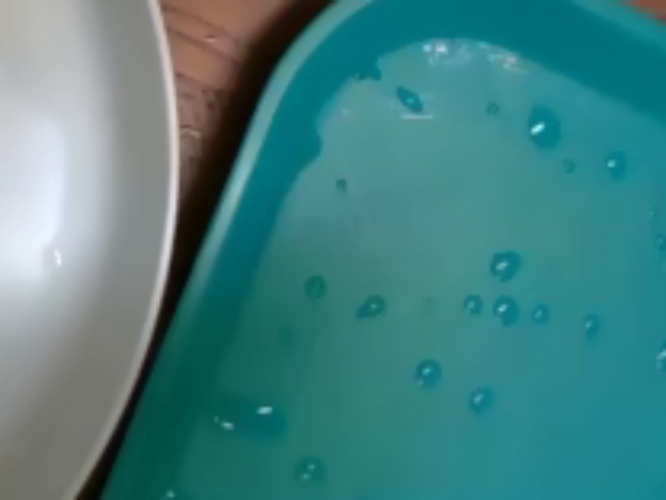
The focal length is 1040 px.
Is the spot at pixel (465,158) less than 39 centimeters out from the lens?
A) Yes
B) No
A
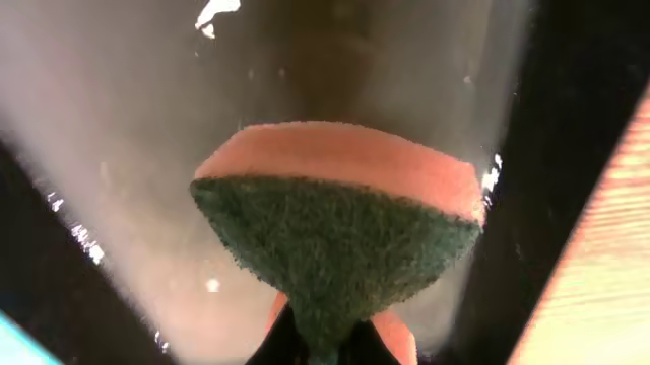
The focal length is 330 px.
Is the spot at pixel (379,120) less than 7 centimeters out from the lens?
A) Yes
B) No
B
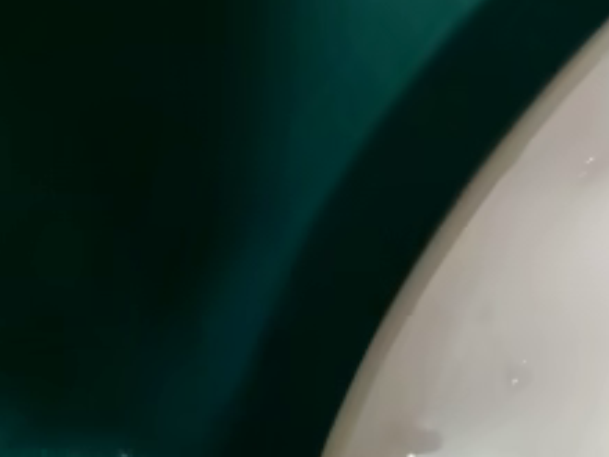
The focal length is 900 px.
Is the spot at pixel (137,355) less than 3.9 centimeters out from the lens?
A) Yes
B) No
B
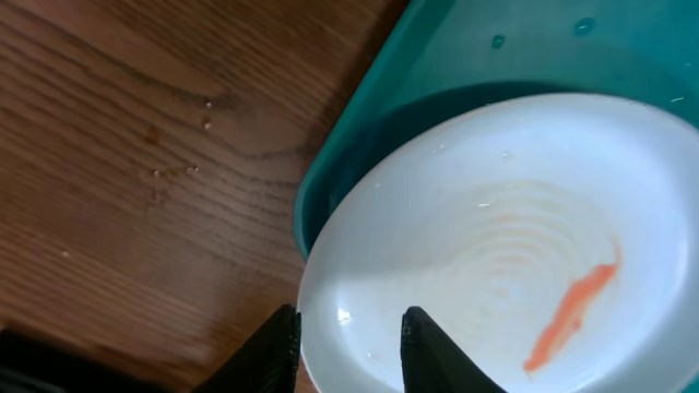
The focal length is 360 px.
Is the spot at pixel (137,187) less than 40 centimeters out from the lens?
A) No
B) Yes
B
